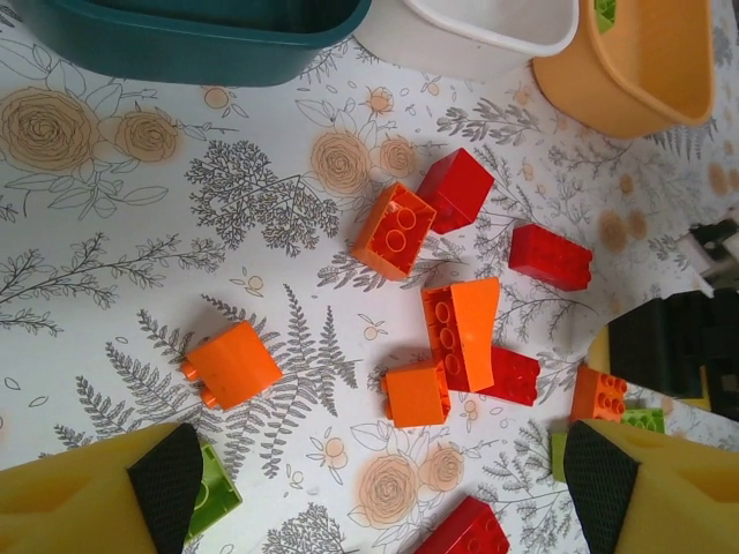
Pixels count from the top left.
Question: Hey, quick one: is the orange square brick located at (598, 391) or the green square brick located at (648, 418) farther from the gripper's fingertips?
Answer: The green square brick

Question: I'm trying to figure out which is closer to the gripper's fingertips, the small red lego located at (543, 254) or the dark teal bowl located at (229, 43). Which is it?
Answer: The dark teal bowl

